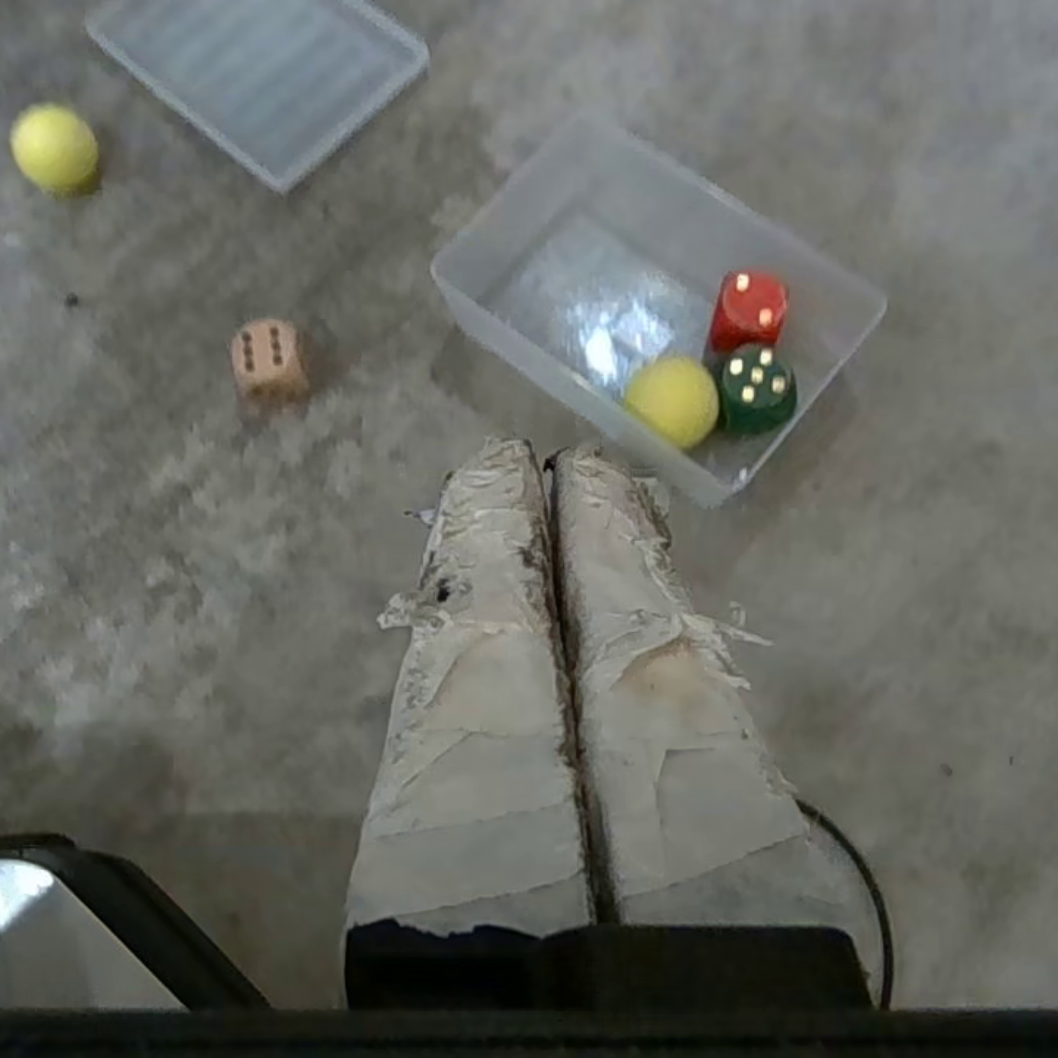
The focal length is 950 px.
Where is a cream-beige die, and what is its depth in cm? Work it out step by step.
Location: (269, 357)
Edge pixels: (261, 319), (275, 400)
Apparent size = √((275 − 261)² + (400 − 319)²) = 82 px
Physical size ≈ 6.0 cm
Distance = focal length × physical size / apparent size = 950 × 6.0 / 82 = 69.5 cm
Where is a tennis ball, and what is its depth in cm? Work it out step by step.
Location: (672, 401)
Edge pixels: (641, 369), (715, 427)
Apparent size = √((715 − 641)² + (427 − 369)²) = 94 px
Physical size ≈ 6.4 cm
Distance = focal length × physical size / apparent size = 950 × 6.4 / 94 = 64.7 cm
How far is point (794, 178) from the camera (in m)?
0.739
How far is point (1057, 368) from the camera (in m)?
0.678
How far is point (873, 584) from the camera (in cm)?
64.6
